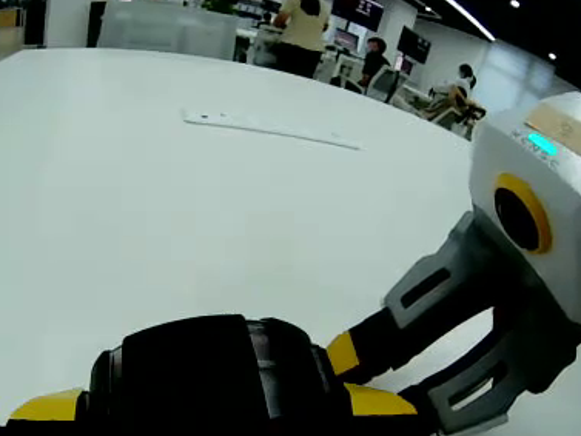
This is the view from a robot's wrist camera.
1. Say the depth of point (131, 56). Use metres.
0.704m
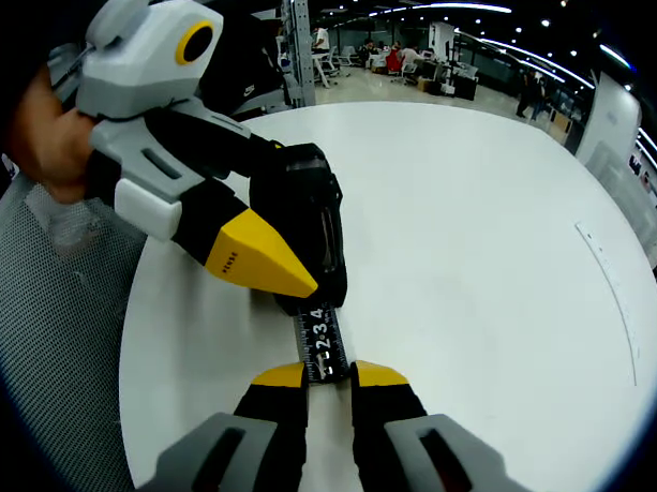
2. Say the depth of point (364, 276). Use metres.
0.159m
